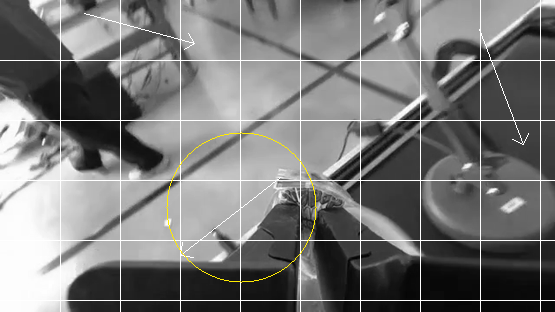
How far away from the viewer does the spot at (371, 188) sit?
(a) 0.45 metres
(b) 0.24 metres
(a)

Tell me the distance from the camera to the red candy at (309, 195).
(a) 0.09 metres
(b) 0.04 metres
(a)

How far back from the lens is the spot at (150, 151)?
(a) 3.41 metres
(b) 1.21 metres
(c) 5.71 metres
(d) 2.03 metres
(d)

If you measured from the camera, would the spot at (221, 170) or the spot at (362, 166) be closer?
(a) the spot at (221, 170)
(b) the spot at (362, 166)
(b)

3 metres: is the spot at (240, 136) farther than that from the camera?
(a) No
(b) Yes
(a)

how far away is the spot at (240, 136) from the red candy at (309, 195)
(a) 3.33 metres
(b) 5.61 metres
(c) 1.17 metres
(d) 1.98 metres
(d)

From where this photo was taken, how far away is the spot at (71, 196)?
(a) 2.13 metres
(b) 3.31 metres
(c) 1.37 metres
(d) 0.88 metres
(a)

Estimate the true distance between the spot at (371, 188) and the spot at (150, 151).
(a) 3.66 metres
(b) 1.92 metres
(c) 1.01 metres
(b)

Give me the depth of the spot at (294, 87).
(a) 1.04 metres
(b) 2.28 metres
(b)

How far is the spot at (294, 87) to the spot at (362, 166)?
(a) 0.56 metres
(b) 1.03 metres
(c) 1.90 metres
(c)

